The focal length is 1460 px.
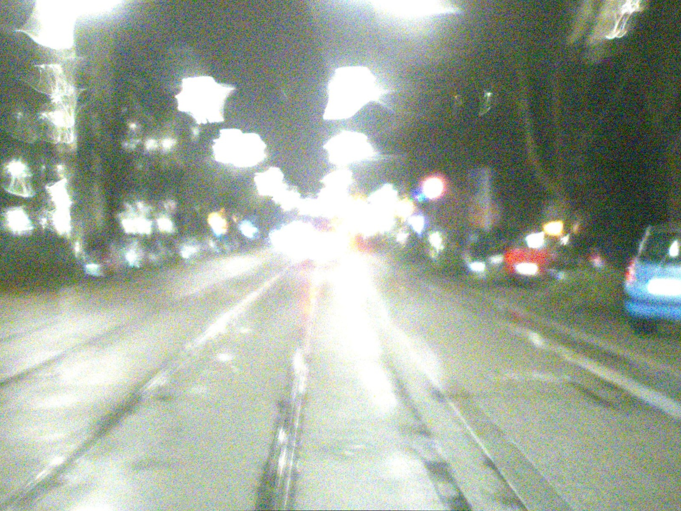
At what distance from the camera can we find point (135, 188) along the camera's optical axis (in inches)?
2610

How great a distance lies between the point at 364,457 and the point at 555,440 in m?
1.65

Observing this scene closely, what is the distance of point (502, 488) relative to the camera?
881 centimetres

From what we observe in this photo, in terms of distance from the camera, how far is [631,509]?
26.7ft

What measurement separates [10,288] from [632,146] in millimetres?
20078

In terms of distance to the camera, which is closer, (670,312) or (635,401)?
(635,401)

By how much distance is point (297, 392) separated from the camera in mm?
13764

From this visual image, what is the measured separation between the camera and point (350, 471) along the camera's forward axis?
365 inches

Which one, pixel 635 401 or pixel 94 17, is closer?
pixel 635 401

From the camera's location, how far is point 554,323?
83.1 ft

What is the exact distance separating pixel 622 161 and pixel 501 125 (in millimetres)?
8175

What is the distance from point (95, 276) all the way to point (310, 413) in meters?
49.1

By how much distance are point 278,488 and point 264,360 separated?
870cm

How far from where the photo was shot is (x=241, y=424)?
1126cm

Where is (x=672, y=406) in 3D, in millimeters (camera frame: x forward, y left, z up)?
(12832, -2921, -1314)

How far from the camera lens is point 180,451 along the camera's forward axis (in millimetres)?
10188

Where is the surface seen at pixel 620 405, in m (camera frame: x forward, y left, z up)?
(12.91, -2.48, -1.31)

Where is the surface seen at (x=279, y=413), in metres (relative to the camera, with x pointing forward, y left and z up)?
(12.18, 0.51, -1.31)

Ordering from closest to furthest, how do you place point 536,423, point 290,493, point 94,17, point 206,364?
point 290,493, point 536,423, point 206,364, point 94,17

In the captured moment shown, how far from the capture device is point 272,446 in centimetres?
1019

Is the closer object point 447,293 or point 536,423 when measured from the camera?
point 536,423

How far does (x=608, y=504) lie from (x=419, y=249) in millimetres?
47236

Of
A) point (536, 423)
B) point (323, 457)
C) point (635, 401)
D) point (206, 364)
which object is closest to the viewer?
point (323, 457)
